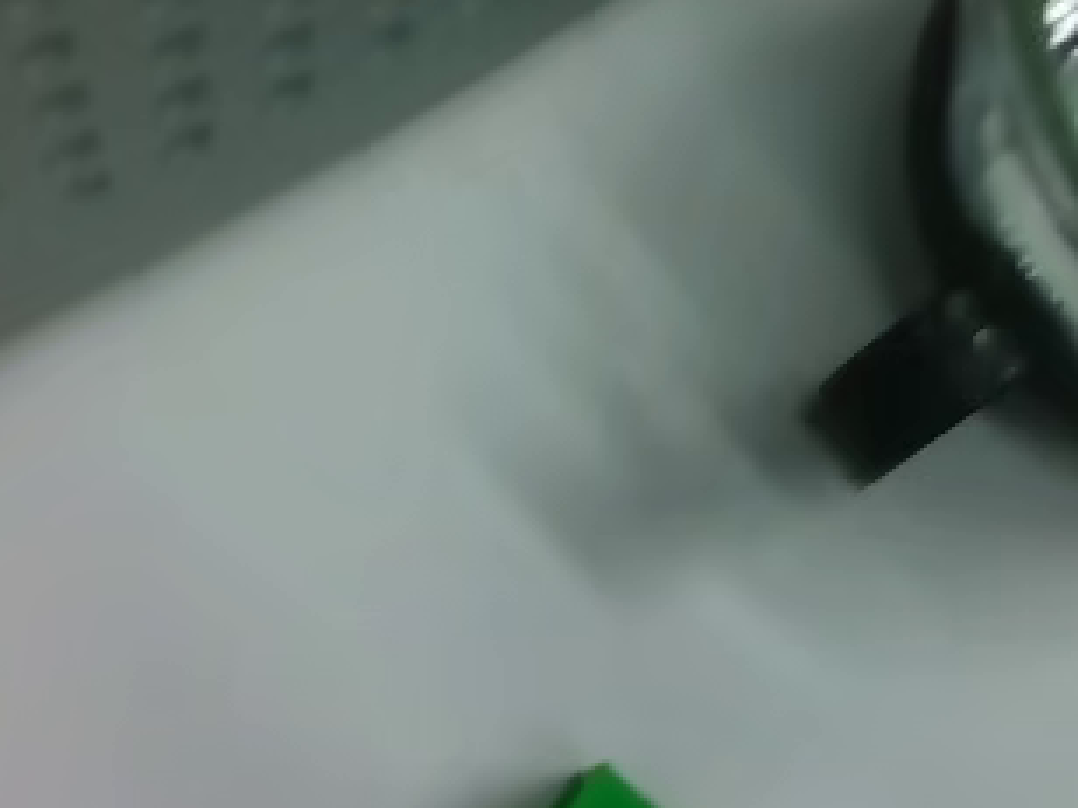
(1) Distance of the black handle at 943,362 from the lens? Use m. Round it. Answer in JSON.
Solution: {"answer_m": 0.20}
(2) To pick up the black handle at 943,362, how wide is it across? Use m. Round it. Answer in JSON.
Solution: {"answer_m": 0.01}
